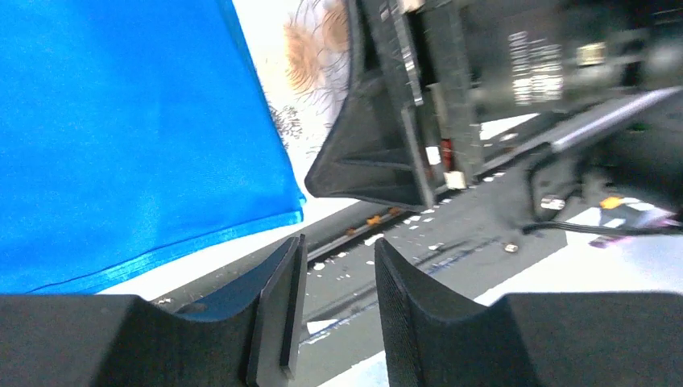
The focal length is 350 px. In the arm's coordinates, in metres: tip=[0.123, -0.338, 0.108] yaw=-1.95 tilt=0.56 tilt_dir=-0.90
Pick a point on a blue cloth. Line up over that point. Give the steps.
Blue cloth: at (148, 175)
Where the gripper would land: (296, 169)
Gap right in the picture ~ -0.091 m
Gap up in the picture ~ 0.005 m
Picture right, in the arm's axes = (cos(yaw), sin(yaw)) = (cos(-1.95), sin(-1.95)) = (-0.370, -0.929)
Picture up, in the arm's axes = (-sin(yaw), cos(yaw)) = (0.929, -0.370)
Move = gap right * picture right + gap up * picture up = -0.091 * (-0.370, -0.929) + 0.005 * (0.929, -0.370) = (0.038, 0.083) m
Target = tip + move = (0.123, -0.338) + (0.038, 0.083) = (0.161, -0.255) m
Distance to move = sqrt(0.038**2 + 0.083**2) = 0.091 m
Already lined up (within 0.02 m)? 0.091 >= 0.02, so no
